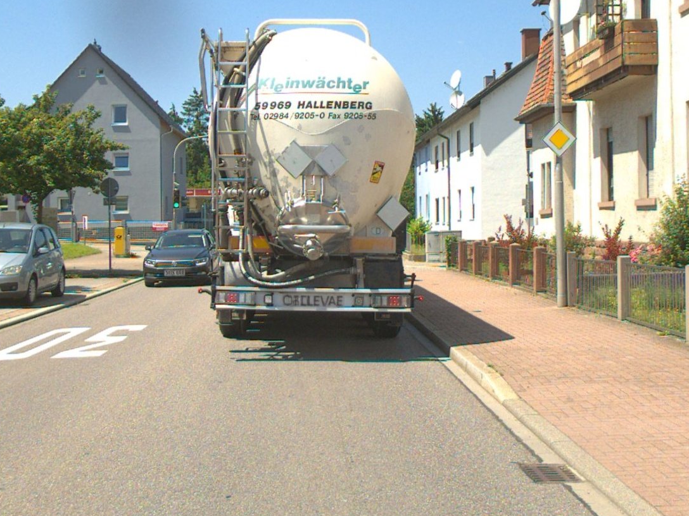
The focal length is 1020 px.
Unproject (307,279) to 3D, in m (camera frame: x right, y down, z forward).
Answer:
(-0.43, 0.24, 11.88)

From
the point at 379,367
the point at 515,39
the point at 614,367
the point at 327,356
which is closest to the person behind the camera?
the point at 614,367

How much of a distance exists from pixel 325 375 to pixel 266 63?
349 centimetres

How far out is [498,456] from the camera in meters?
7.01

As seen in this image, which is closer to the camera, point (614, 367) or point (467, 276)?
point (614, 367)

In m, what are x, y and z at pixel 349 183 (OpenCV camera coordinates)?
(0.06, -0.82, 11.61)

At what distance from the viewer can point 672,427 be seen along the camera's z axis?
7.63 metres

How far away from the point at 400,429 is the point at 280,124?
15.2ft

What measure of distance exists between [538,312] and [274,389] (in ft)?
24.4

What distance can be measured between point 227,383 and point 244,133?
114 inches

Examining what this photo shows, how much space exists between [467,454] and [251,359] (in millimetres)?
5180

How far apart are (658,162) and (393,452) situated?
15587 mm

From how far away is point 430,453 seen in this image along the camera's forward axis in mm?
7026

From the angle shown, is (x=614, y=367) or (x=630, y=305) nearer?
(x=614, y=367)

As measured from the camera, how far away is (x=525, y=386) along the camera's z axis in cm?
942

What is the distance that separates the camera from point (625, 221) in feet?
76.5

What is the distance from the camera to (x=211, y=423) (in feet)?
26.3

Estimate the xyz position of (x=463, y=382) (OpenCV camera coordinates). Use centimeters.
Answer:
(117, 117, 1014)

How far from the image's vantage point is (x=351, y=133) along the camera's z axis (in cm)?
1155

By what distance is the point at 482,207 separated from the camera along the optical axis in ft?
140

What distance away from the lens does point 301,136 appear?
1151 centimetres

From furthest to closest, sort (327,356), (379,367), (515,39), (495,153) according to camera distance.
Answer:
(515,39), (495,153), (327,356), (379,367)
